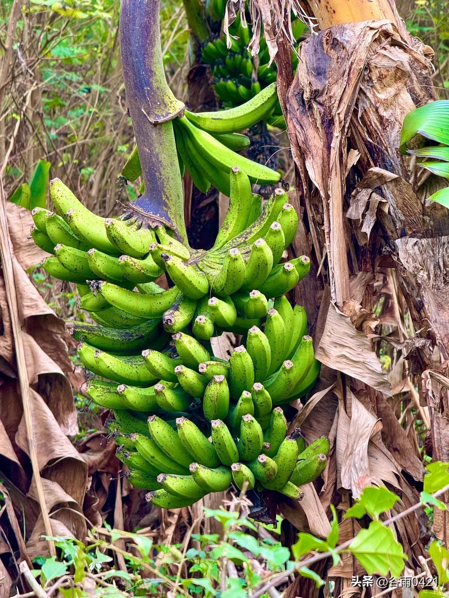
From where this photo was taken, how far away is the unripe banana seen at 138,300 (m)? It's 1.47 m away.
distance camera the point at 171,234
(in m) I'd say 1.55 m.
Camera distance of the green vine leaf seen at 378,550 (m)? I'd estimate 1.12 m.
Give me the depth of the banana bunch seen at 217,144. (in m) It's about 1.60 m away.
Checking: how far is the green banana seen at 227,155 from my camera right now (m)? Depth: 1.60 m.
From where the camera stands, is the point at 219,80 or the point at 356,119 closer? The point at 356,119 is closest.
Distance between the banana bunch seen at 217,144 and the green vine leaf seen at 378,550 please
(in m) It comes to 0.82 m.
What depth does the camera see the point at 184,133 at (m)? It's about 1.61 m away.
